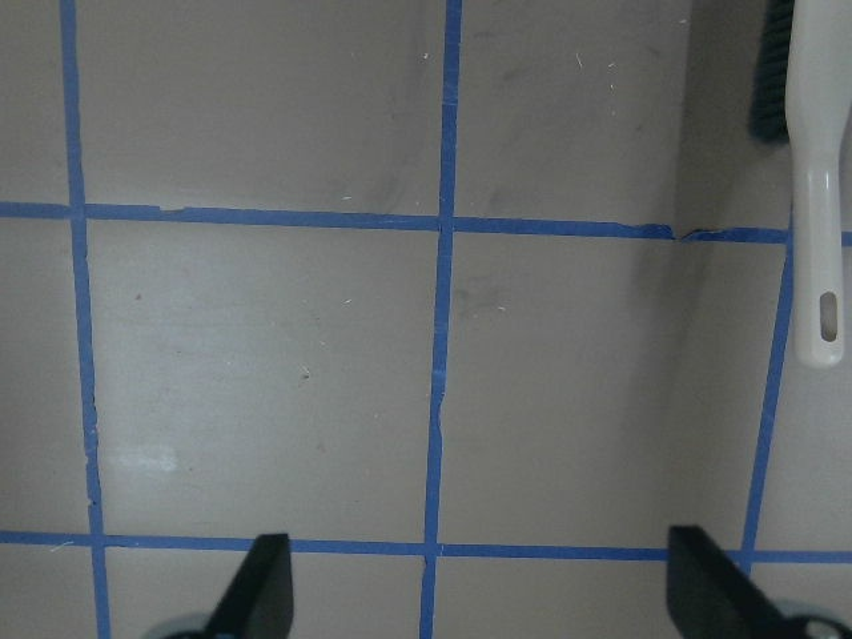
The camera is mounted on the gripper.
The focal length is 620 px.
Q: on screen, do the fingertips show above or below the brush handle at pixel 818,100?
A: Below.
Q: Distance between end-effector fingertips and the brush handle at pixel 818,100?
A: 0.333 m.
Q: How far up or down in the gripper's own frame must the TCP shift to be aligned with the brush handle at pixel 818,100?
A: Up: 0.162 m.
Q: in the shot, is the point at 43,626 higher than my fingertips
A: No.
